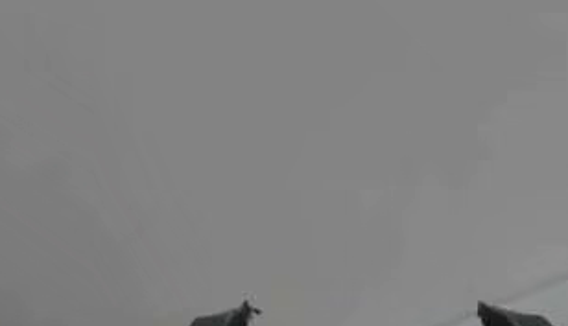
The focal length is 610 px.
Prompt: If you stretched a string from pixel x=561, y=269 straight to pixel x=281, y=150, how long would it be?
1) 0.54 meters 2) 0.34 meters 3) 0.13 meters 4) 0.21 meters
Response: 2)

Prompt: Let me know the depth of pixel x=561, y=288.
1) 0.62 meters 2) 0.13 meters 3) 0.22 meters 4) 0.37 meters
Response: 1)

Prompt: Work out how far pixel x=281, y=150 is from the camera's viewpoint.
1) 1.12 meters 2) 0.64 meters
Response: 2)

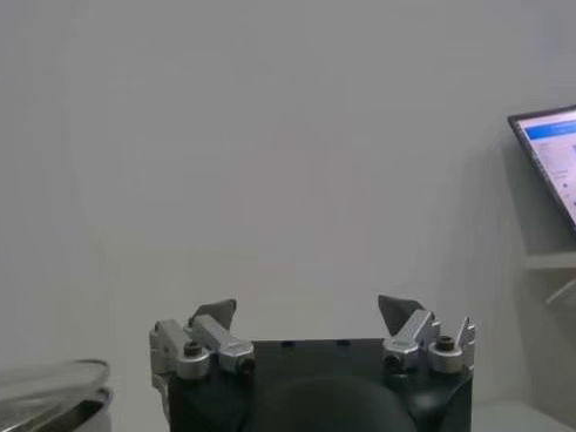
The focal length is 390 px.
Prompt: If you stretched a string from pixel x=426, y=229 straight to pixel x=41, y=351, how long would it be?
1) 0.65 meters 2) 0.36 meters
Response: 1)

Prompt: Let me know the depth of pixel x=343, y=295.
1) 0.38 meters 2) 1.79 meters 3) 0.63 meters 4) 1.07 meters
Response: 3)

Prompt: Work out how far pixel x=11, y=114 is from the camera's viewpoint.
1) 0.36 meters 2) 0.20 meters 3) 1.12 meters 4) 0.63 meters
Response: 4)

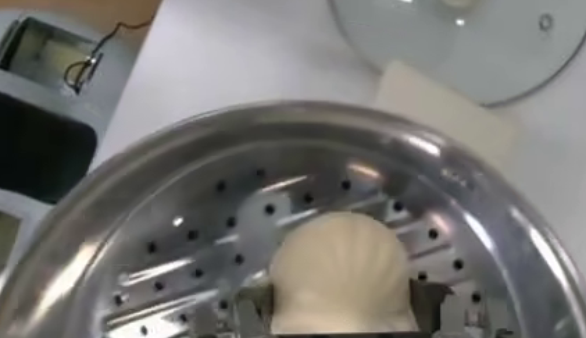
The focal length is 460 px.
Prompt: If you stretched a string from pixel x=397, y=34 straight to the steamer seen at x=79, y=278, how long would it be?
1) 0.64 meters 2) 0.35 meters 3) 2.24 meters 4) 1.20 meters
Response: 2)

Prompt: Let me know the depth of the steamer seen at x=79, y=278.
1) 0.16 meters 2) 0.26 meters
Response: 2)

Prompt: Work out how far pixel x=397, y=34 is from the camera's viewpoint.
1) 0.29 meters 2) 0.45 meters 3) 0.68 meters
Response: 2)

